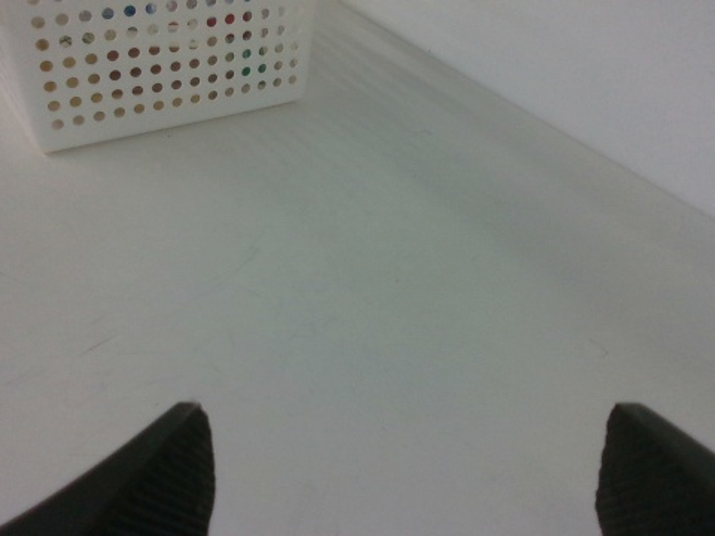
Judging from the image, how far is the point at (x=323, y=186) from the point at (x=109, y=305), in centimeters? 20.2
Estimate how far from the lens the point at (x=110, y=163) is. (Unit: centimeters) 54.2
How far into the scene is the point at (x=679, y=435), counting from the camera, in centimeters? 9.9
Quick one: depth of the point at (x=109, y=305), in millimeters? 433
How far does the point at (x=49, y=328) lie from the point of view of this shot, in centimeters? 41.4
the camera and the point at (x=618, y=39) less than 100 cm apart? Yes.
